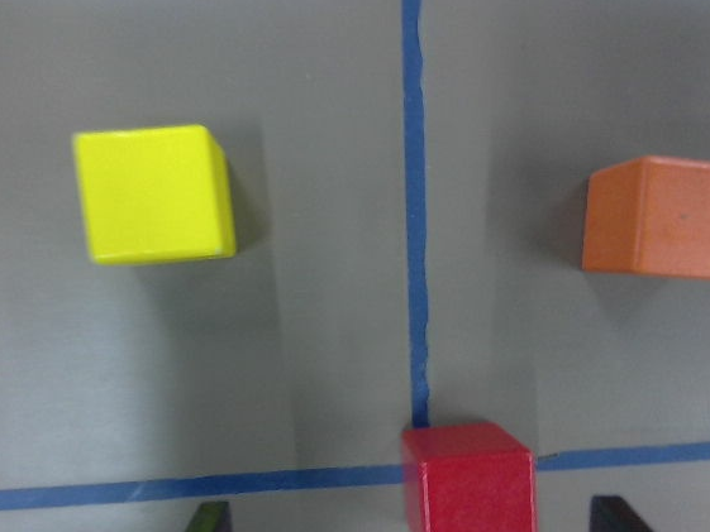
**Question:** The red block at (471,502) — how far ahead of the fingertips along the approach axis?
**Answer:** 3.1 inches.

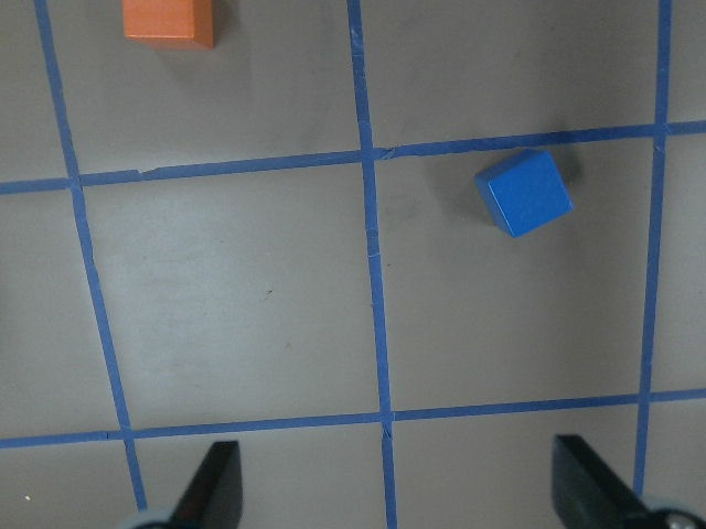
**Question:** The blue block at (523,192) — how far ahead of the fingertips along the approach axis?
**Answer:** 8.9 inches.

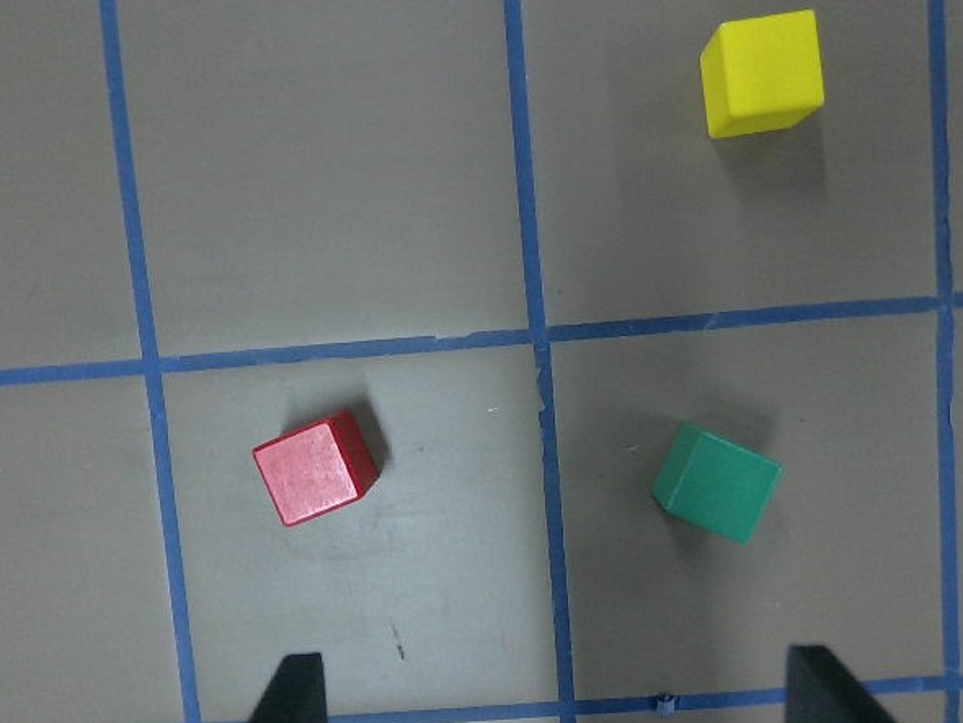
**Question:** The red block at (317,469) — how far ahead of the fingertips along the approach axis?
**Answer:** 10.0 inches.

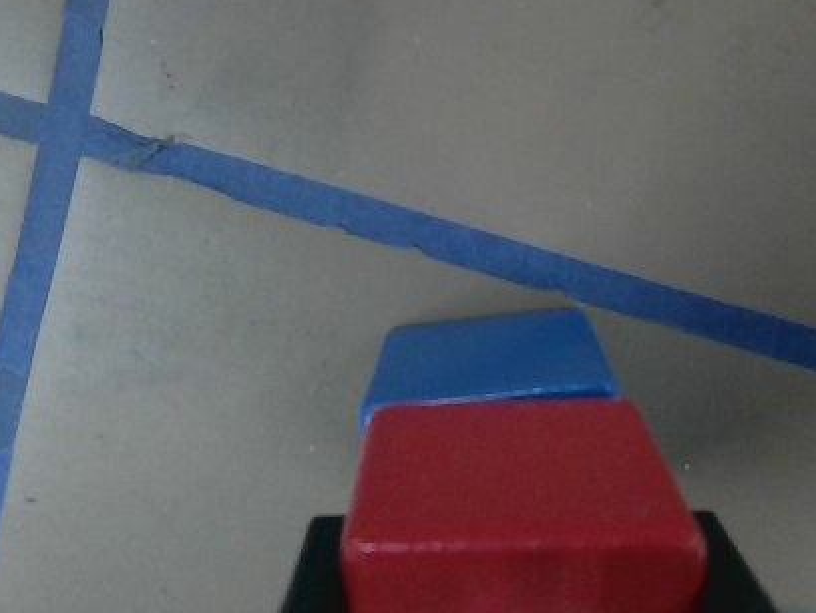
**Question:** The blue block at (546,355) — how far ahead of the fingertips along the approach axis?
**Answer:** 1.3 inches.

